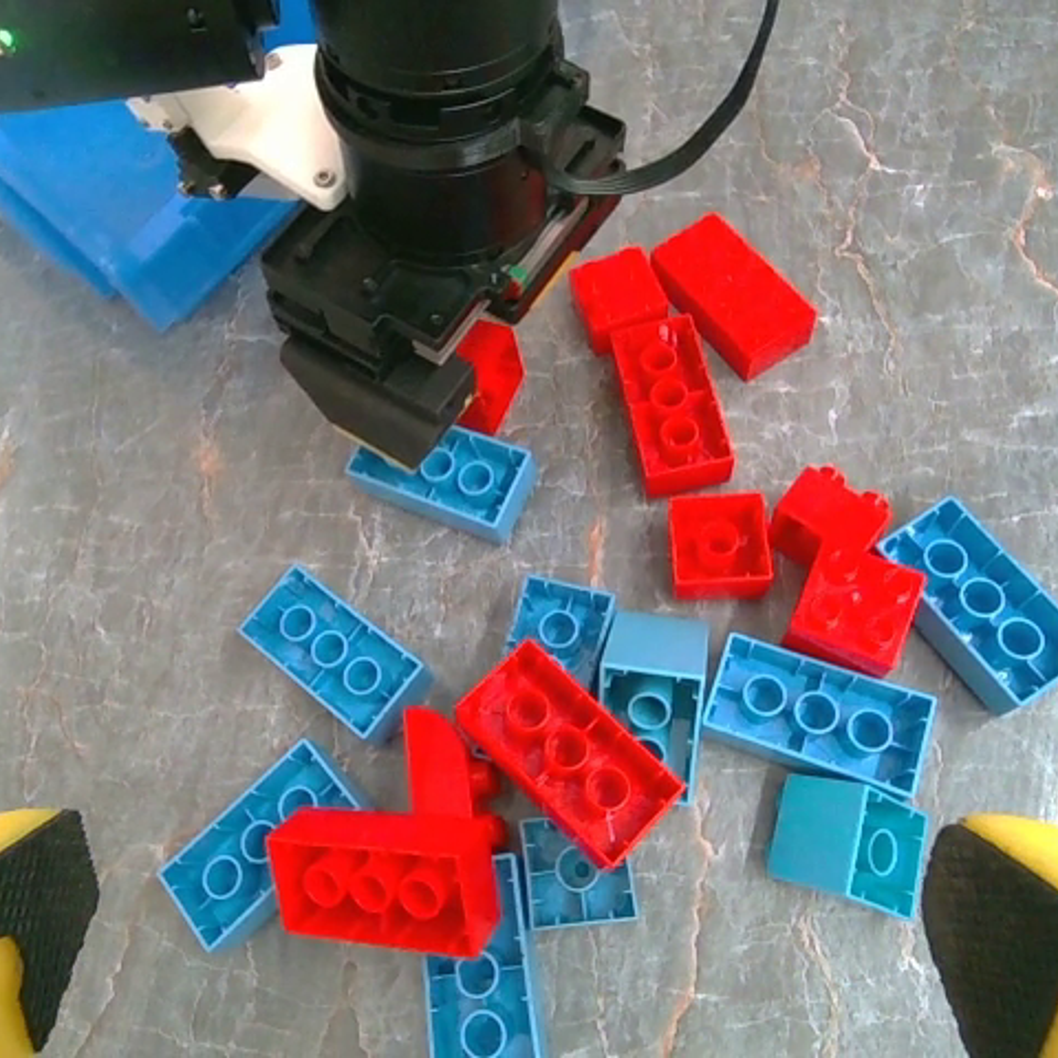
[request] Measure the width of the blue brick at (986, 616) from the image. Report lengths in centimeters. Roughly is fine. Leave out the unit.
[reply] 4
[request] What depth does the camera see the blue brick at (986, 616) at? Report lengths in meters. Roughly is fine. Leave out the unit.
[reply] 0.27
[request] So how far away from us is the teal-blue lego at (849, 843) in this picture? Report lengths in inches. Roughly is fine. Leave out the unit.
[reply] 9
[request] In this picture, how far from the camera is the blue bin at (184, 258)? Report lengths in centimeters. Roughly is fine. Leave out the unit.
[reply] 36
